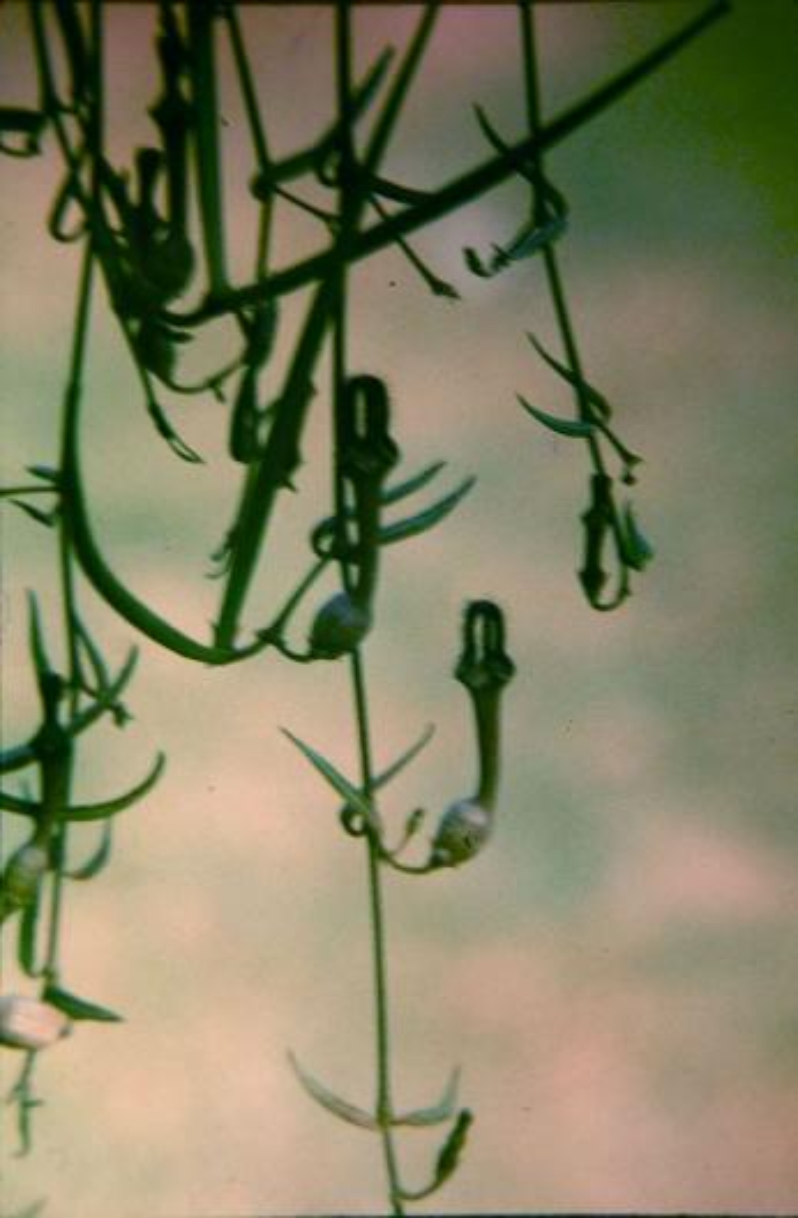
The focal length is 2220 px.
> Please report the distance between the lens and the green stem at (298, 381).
225 mm
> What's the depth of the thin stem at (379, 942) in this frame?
252 mm
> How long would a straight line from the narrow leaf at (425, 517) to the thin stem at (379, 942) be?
51 mm
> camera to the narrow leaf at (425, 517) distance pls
266 mm
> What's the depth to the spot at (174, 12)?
230 mm
